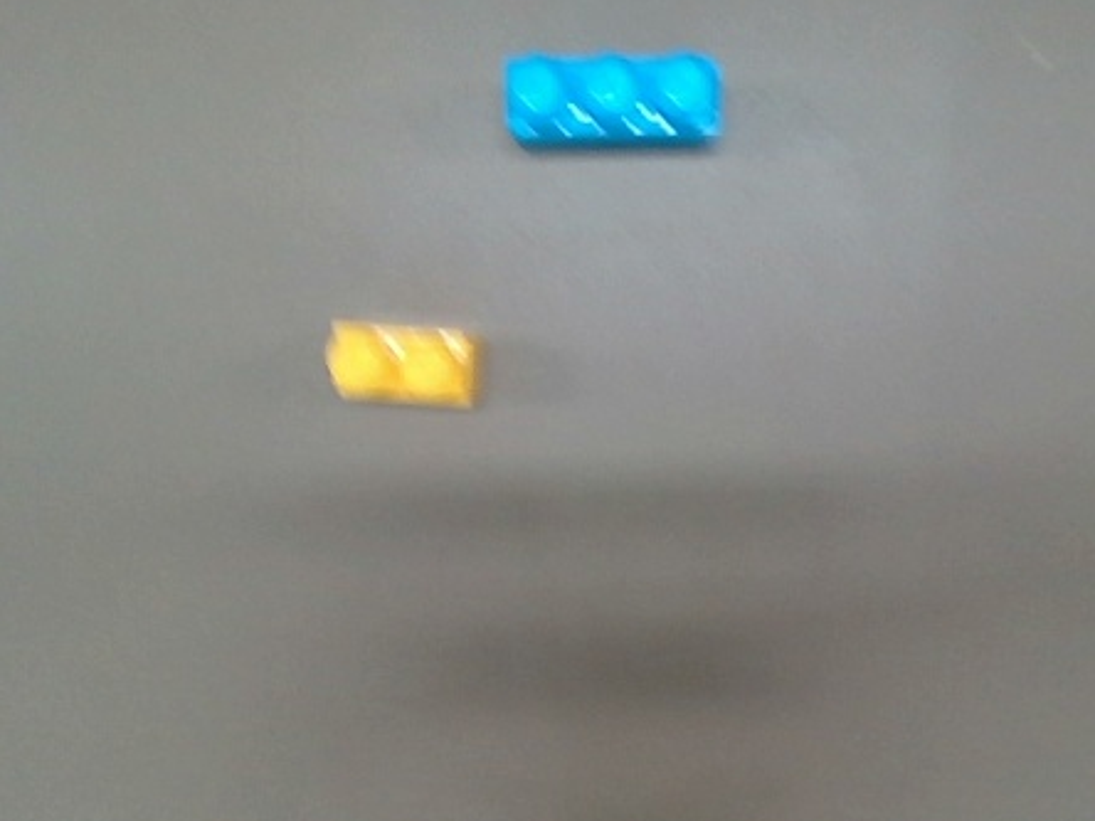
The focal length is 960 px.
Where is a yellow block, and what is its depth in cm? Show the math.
Pixel: (398, 366)
Endpoints: (326, 358), (476, 369)
Span in the image = sqrt((476 - 326)**2 + (369 - 358)**2) = 150 px
Real span ~ 6.8 cm
Depth = focal length * real span / span in the image = 960 * 6.8 / 150 = 43.5 cm
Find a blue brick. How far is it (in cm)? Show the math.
Pixel: (602, 97)
Endpoints: (506, 102), (718, 99)
Span in the image = sqrt((718 - 506)**2 + (102 - 99)**2) = 212 px
Real span ~ 9.2 cm
Depth = focal length * real span / span in the image = 960 * 9.2 / 212 = 41.7 cm
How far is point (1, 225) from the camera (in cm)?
47.2
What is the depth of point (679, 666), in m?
0.518
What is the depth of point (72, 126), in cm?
46.2
